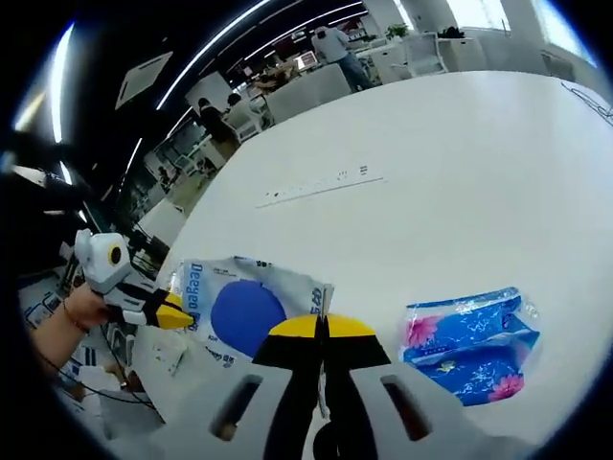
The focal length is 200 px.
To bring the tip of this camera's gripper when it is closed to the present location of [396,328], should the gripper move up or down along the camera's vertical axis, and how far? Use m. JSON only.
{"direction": "down", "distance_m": 0.049}

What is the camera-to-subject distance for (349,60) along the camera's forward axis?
6.119 ft

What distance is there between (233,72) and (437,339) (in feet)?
13.050

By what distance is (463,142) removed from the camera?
0.903ft

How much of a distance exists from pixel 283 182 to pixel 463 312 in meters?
0.429

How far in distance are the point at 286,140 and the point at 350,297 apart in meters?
0.607

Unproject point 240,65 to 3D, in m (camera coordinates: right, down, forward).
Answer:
(-1.256, -2.591, 2.383)

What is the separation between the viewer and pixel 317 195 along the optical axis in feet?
1.211

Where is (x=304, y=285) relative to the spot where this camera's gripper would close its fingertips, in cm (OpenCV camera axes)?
(-2.1, -1.1, 1.4)

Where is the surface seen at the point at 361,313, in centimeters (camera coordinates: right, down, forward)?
(4.8, 9.7, 20.0)

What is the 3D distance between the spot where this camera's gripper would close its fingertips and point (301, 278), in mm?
33

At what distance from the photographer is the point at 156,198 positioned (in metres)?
2.325

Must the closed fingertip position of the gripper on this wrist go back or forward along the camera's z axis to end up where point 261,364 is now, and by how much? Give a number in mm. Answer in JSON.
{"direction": "back", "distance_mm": 70}

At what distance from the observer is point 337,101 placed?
2.434ft

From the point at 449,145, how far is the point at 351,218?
0.752 feet

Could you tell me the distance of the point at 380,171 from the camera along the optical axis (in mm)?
330

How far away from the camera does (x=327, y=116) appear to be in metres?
0.651

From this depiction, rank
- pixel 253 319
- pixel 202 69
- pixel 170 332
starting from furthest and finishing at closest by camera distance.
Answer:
pixel 202 69, pixel 170 332, pixel 253 319

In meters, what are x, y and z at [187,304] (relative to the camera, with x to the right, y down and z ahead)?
(-0.160, 0.099, 0.197)

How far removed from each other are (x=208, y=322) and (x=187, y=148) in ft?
19.451

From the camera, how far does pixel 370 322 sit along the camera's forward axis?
190 mm

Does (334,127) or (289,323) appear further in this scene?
(334,127)

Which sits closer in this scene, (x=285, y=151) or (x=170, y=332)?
(x=170, y=332)

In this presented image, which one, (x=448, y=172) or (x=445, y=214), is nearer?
(x=445, y=214)

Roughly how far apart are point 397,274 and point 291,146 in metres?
0.526

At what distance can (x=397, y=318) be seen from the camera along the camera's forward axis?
178 millimetres

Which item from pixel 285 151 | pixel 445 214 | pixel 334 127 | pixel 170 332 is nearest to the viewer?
pixel 445 214
